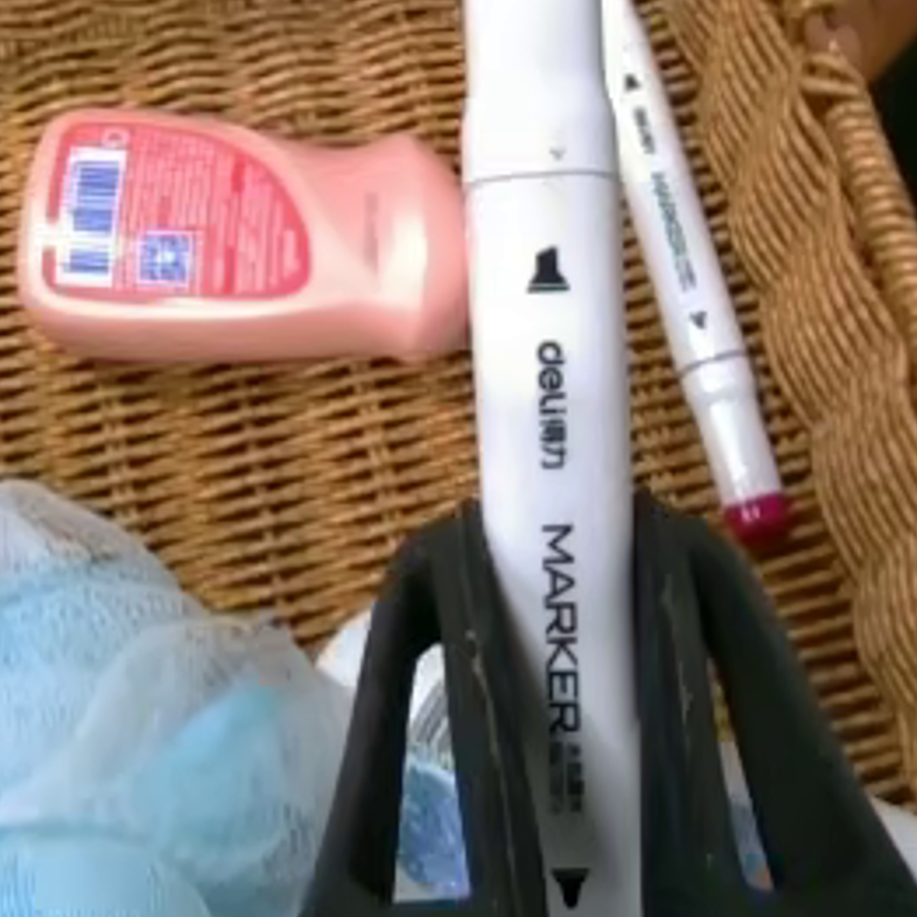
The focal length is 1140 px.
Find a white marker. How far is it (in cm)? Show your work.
Location: (540, 117)
Edge pixels: (489, 526), (632, 518)
Span in pixels = sqrt((632 - 489)**2 + (526 - 518)**2) = 143 px
True span ~ 1.5 cm
Distance = focal length * true span / span in pixels = 1140 * 1.5 / 143 = 12.0 cm
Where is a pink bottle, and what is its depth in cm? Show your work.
Location: (222, 243)
Edge pixels: (243, 131), (243, 358)
Span in pixels = 358 - 131 = 227 px
True span ~ 4.8 cm
Distance = focal length * true span / span in pixels = 1140 * 4.8 / 227 = 24.1 cm
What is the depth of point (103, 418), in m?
0.260
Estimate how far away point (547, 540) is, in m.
0.114
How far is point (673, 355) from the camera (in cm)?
25.2
